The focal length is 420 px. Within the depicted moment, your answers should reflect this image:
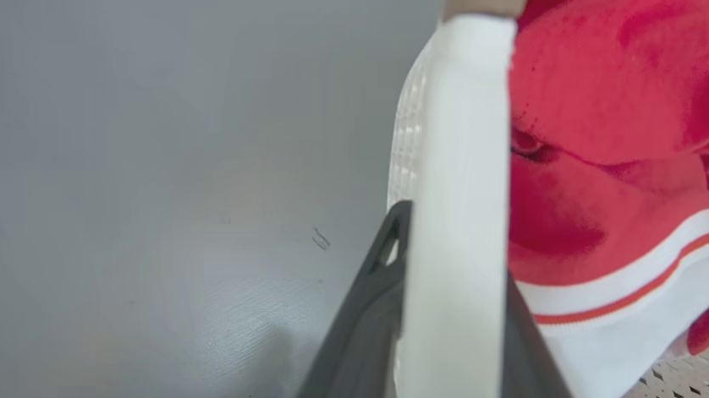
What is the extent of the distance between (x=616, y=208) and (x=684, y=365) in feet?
0.599

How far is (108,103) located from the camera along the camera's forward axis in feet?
0.912

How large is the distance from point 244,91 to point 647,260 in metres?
0.239

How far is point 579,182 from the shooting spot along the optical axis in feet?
0.321

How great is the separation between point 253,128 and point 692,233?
9.27 inches

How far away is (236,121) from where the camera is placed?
0.270 metres

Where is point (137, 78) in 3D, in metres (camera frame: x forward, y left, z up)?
(0.273, 0.133, 0.075)

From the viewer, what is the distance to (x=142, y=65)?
272 mm

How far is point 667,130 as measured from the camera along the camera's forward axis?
0.341ft

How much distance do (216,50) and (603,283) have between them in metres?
0.253

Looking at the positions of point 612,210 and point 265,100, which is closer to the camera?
point 612,210

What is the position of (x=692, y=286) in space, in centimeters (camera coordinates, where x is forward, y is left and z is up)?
(11.6, -10.7, -2.8)

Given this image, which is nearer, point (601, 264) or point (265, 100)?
point (601, 264)

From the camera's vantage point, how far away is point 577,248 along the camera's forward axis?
98mm

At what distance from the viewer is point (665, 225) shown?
0.105m

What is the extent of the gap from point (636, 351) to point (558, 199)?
0.057m

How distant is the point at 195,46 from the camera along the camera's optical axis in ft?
0.881

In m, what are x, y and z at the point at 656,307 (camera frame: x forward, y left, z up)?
(0.109, -0.088, -0.032)

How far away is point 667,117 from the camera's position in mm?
103

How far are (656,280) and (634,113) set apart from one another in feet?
0.157
